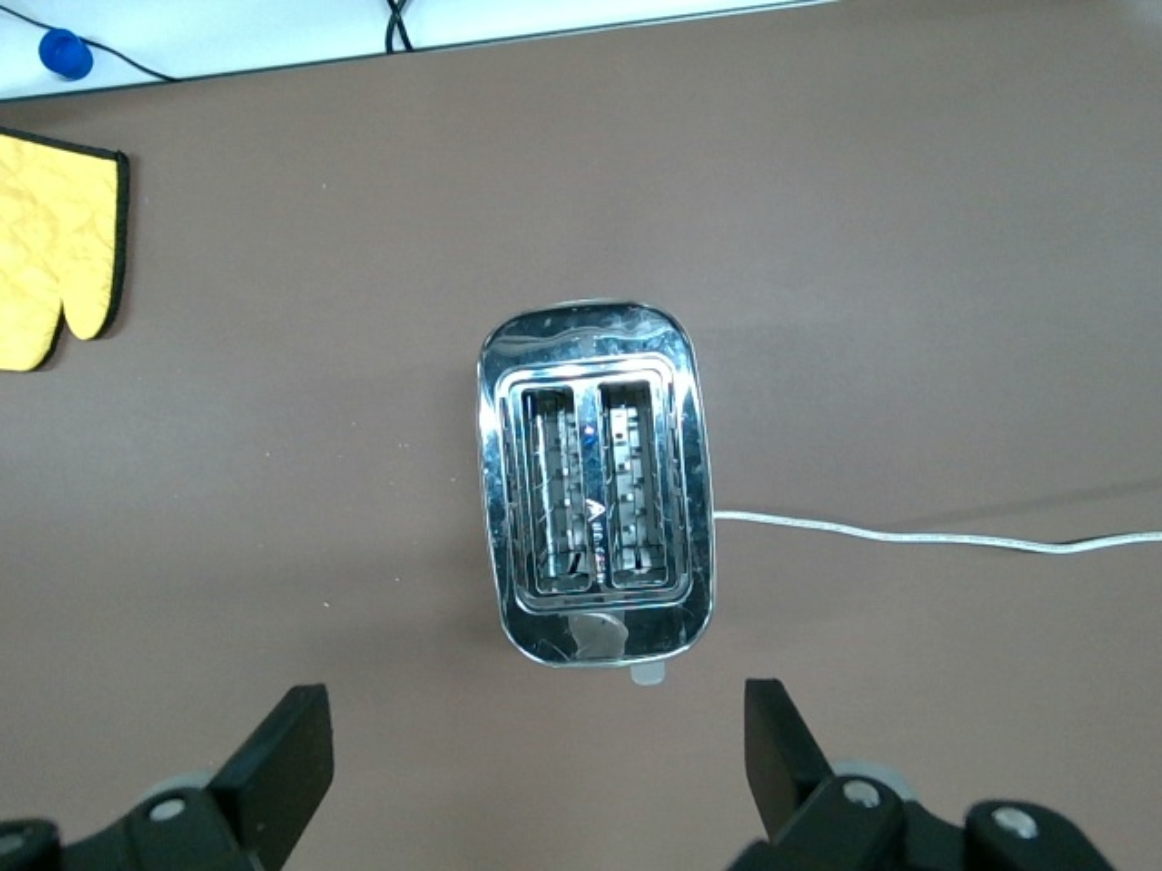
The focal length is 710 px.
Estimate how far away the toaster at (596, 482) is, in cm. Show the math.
True size ≈ 24.8 cm
Endpoints: (576, 303), (617, 665)
Apparent size = √((617 - 576)² + (665 - 303)²) = 364 px
Distance from the camera = focal length · true size / apparent size = 710 · 24.8 / 364 = 48.4 cm
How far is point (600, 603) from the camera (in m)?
0.473
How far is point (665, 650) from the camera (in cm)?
47.7
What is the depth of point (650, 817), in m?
0.661
